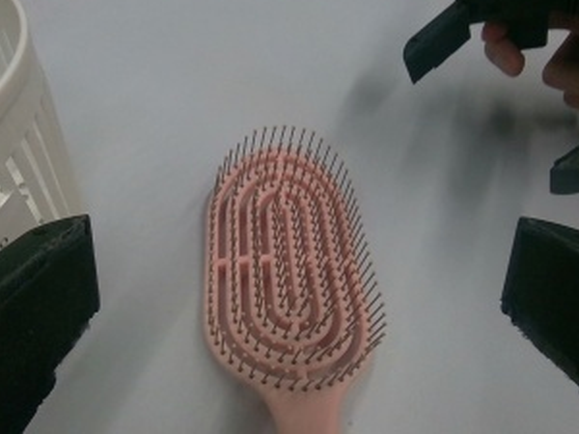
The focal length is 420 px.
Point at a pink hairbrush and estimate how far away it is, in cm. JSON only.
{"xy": [294, 315], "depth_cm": 16.9}
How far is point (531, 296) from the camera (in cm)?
8.0
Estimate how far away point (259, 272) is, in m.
0.183
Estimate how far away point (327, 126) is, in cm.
26.4
